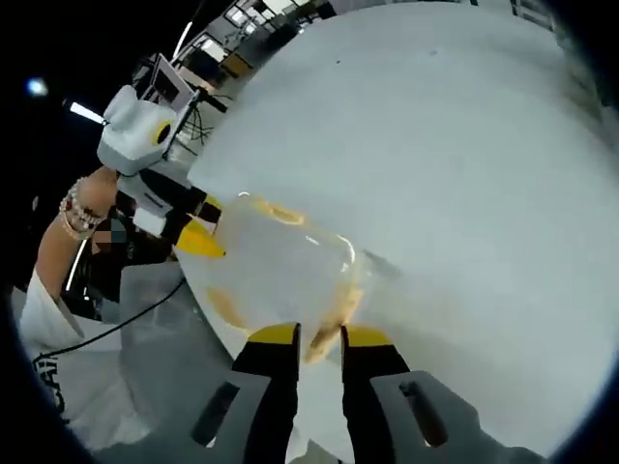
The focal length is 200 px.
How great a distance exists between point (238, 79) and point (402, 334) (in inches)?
213.39

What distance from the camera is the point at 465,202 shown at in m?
0.152

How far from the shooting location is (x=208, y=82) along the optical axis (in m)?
3.396

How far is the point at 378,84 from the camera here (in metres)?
0.253

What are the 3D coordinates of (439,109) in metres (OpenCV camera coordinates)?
(0.153, -0.157, 0.186)

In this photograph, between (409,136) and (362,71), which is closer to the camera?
(409,136)

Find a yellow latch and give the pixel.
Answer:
(324,338)

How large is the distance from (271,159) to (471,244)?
1.037 feet

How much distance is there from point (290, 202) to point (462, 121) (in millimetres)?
248

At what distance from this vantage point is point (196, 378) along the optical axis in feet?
0.706

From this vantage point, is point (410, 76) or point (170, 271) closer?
point (410, 76)

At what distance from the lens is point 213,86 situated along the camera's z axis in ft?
11.593

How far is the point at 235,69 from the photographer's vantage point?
3310mm

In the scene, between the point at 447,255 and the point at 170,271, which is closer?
the point at 447,255

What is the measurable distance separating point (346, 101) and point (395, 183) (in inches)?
7.24

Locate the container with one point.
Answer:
[276,265]

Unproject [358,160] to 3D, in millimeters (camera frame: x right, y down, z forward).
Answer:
(49, -89, 231)

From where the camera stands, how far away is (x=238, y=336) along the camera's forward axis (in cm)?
25.5

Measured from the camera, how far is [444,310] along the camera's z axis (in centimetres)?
13.9
